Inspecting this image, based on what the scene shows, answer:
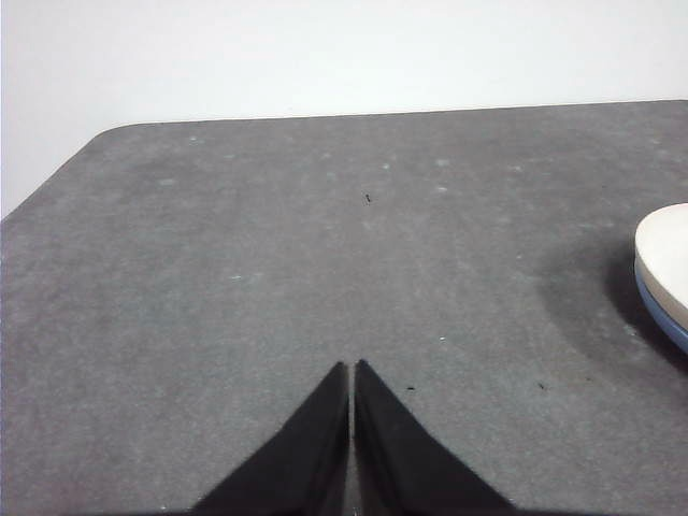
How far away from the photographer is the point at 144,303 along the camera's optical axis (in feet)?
1.126

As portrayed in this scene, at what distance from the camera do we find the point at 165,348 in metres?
0.305

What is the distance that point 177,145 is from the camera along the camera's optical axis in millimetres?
613

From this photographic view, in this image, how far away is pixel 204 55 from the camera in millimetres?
645

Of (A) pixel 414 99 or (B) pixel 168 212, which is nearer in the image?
(B) pixel 168 212

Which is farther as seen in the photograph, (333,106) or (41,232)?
(333,106)

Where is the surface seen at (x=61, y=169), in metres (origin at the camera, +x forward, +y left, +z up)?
(0.555, 0.328, 0.101)

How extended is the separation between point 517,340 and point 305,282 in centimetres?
15.2

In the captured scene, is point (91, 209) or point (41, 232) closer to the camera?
point (41, 232)

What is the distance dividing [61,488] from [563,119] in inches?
26.67

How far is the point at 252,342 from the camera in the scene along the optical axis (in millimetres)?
307

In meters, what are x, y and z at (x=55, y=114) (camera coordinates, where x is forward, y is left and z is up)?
(0.667, 0.404, 0.196)

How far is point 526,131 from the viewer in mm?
632

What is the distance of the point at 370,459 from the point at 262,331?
0.230 m

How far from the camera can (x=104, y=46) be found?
24.84 inches

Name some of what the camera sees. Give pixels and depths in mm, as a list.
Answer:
- white plate (669,264): 346 mm
- blue plate (657,316): 293 mm

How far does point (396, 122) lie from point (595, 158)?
0.847 feet

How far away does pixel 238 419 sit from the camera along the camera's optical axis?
0.258 meters
